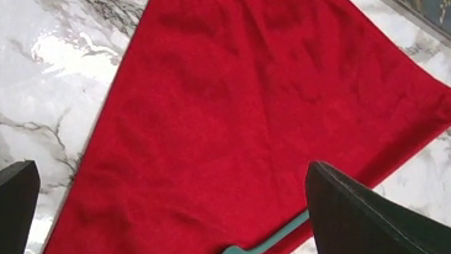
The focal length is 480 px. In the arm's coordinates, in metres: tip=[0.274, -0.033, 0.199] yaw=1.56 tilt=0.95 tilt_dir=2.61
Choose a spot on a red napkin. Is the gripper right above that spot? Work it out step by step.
Red napkin: at (254, 74)
Where the gripper would land: (10, 119)
Gap right in the image ≈ 0.199 m
Gap up in the image ≈ 0.025 m
Image right, in the arm's axes = (cos(yaw), sin(yaw)) = (cos(1.56), sin(1.56)) = (0.011, 1.000)
Image up, in the arm's axes = (-sin(yaw), cos(yaw)) = (-1.000, 0.011)
Move = gap right × image right + gap up × image up = 0.199 × (0.011, 1.000) + 0.025 × (-1.000, 0.011) = (-0.023, 0.199) m
New position = tip + move = (0.274, -0.033) + (-0.023, 0.199) = (0.251, 0.166) m
Length of the move = √((-0.023)² + 0.199²) = 0.200 m
Lined up (within 0.02 m)? 0.200 ≥ 0.02, so no
